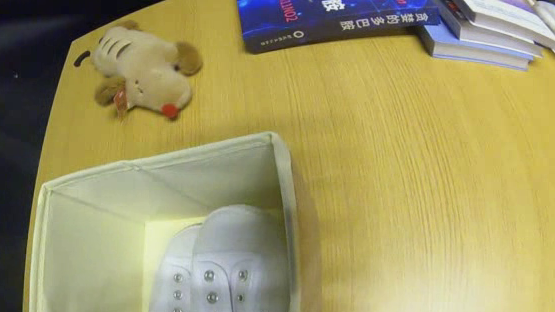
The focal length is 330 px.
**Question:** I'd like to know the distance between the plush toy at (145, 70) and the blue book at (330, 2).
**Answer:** 10.7 in

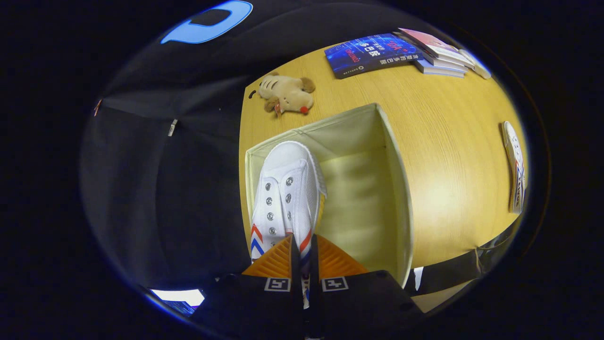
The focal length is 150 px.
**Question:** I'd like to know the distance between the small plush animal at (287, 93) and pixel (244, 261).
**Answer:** 38.1 in

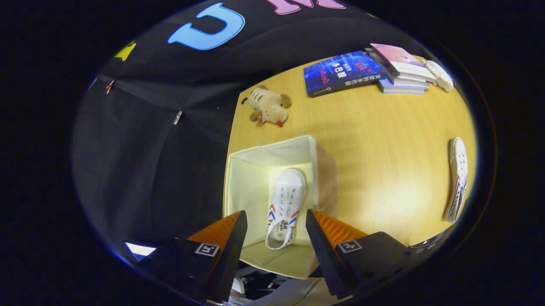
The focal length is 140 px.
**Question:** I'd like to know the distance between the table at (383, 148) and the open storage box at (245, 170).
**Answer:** 13.7 in

